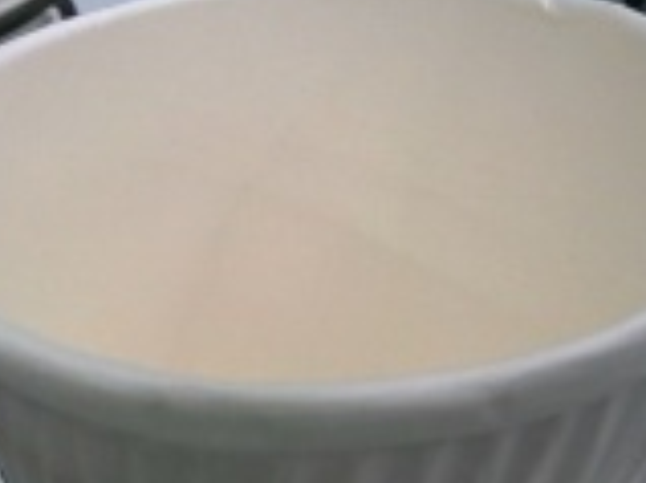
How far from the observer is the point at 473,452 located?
5.7 cm

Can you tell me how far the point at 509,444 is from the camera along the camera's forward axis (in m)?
0.057

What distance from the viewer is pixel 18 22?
0.921 ft

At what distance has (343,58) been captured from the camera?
9.8 centimetres

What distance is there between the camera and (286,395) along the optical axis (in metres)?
0.052

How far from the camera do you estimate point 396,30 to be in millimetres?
97

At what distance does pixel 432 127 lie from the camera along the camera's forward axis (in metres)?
0.099

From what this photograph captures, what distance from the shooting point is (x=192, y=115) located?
9.4 centimetres

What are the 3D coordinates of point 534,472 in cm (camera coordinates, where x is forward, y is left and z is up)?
(6.0, -1.4, -1.5)

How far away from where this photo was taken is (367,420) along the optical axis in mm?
53

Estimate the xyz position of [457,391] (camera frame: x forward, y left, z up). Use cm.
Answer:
(5.3, -0.8, -0.9)

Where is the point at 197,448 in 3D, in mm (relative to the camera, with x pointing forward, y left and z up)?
(54, 8, -13)
